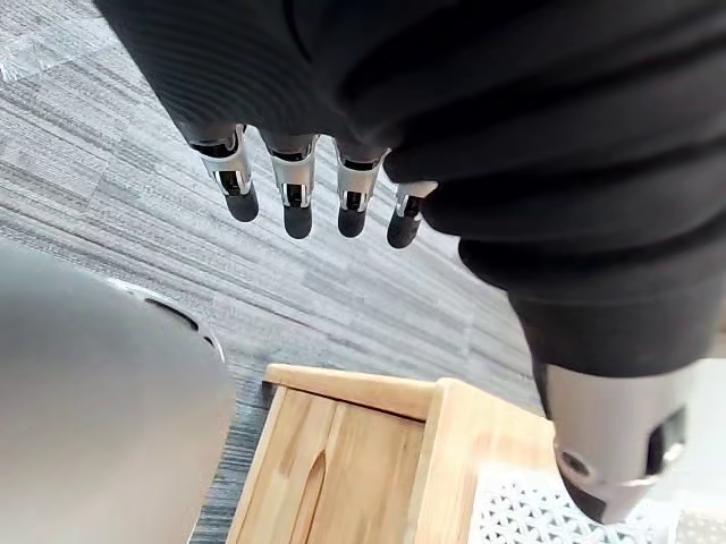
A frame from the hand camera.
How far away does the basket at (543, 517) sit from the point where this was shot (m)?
Roughly 0.278 m.
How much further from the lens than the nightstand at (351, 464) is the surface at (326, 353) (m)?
About 0.306 m further away.
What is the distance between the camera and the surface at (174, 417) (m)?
Maybe 0.103 m.
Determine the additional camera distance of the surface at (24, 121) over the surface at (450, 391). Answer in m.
About 0.176 m further away.
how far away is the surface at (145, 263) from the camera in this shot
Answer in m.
Depth: 0.581 m.
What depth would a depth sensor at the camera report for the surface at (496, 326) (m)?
Approximately 1.102 m.
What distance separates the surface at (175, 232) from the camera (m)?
It's roughly 0.614 m from the lens.
